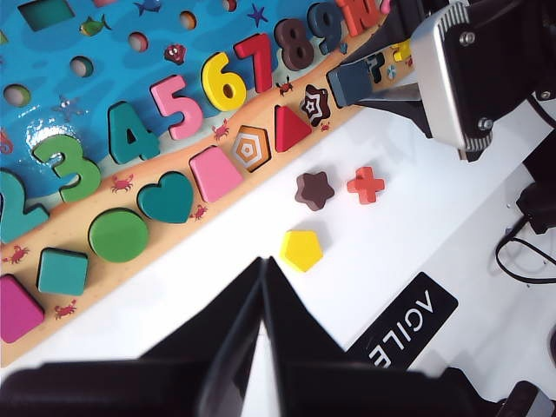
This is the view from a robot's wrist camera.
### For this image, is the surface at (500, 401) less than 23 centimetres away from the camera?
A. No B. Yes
A

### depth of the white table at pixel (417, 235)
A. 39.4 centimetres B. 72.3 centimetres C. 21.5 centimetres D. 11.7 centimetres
A

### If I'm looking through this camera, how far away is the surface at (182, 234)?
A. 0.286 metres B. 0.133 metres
A

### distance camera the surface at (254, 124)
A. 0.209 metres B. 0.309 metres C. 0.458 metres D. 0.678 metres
B

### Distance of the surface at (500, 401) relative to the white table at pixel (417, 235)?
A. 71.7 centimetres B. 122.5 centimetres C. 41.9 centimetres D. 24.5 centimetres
D

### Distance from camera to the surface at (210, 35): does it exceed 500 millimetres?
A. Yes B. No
B

